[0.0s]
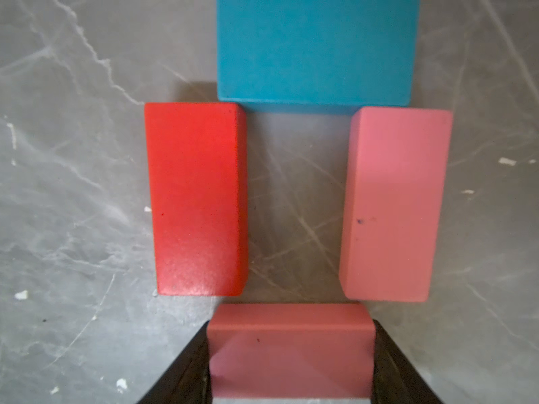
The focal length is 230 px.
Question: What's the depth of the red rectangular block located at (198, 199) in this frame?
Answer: 7.5 centimeters

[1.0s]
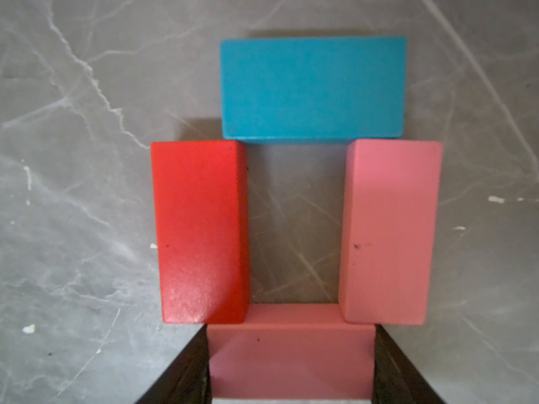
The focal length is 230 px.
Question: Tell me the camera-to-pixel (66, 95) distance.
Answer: 9.4 centimeters

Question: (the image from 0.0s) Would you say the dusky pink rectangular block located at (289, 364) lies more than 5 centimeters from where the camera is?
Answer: yes

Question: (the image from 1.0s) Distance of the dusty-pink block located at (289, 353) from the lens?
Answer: 8.0 centimeters

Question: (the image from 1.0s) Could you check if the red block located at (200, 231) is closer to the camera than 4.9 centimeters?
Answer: no

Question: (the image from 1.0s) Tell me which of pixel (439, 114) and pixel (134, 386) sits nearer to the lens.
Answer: pixel (439, 114)

